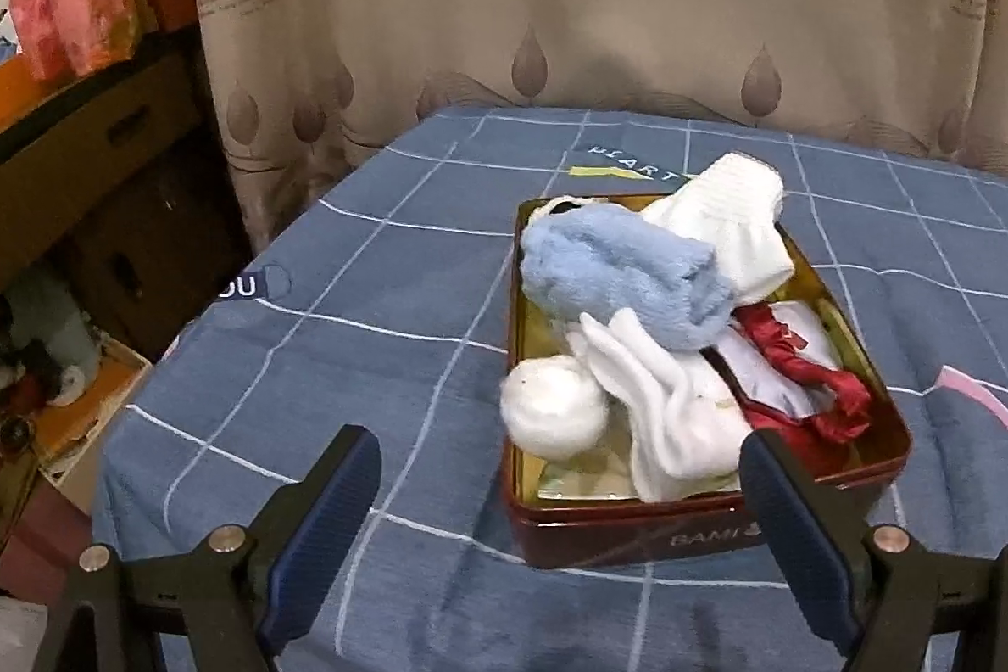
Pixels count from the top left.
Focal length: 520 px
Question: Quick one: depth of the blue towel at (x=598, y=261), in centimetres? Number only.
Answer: 24.7

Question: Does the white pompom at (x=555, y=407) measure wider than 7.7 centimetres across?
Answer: no

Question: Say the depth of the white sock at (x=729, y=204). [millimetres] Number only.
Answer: 271

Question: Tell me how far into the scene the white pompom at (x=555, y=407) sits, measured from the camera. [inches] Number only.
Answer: 7.6

